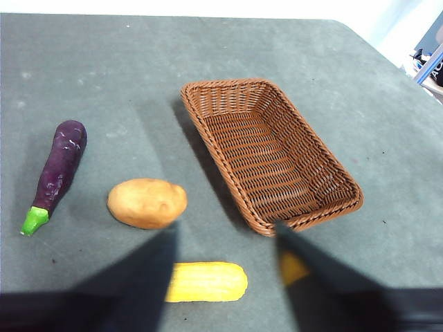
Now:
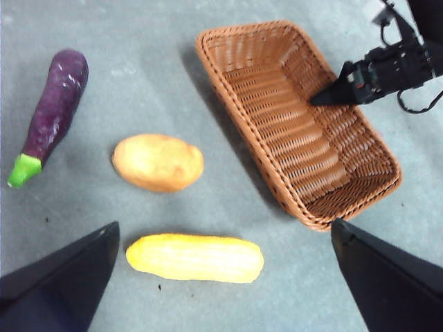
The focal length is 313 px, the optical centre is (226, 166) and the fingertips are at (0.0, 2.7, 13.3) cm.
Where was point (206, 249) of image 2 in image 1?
[192, 271]
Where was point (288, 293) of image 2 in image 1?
[278, 312]
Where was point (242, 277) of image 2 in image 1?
[228, 295]
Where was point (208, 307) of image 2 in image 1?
[201, 329]
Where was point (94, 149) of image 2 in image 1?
[93, 198]
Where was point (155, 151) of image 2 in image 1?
[142, 191]
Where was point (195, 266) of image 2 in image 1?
[183, 288]
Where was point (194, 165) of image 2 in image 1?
[178, 200]
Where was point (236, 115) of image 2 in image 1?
[212, 153]
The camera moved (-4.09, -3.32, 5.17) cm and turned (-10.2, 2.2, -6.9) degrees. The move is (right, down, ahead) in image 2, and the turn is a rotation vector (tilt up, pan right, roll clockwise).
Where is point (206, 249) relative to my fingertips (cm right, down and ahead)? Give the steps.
In image 1: (192, 271)
Lens distortion: small
Without the rotation = (192, 271) rotated by (10.2, -2.2, 6.9) degrees = (173, 207)
Disparity in y = 207 - 249 = -42 px
Pixels from centre = 207 - 166 = 41 px
Depth = (focal length * move down - pixels from centre * move ahead) / disparity = (313 * (-3.32) - 41 * 5.17) / (-42) = (-1039.16 - 211.97) / (-42) = -1251.13 / (-42) = 29.8 cm
Right of the camera = (x - centre x) * depth / focal length = (206 - 226) * 29.8 / 313 = -1.9 cm
Down from the camera = (y - centre y) * depth / focal length = (249 - 166) * 29.8 / 313 = 7.9 cm
Offset = (right, down, depth) - fingertips = (-1.9, 7.9, 29.8) - (0.0, 2.7, 13.3) = (-1.9, 5.2, 16.5) cm
Would the fingertips close on that exact spot? no
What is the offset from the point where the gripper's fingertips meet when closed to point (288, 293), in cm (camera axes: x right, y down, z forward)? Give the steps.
In image 1: (278, 312)
Lens distortion: small
Without the rotation = (278, 312) rotated by (10.2, -2.2, 6.9) degrees = (249, 252)
Disparity in y = 252 - 293 = -41 px
Pixels from centre = 252 - 166 = 86 px
Depth = (focal length * move down - pixels from centre * move ahead) / disparity = (313 * (-3.32) - 86 * 5.17) / (-41) = (-1039.16 - 444.62) / (-41) = -1483.78 / (-41) = 36.2 cm
Right of the camera = (x - centre x) * depth / focal length = (288 - 226) * 36.2 / 313 = 7.2 cm
Down from the camera = (y - centre y) * depth / focal length = (293 - 166) * 36.2 / 313 = 14.7 cm
Offset = (right, down, depth) - fingertips = (7.2, 14.7, 36.2) - (0.0, 2.7, 13.3) = (7.2, 12.0, 22.9) cm
Would the fingertips close on that exact spot? no
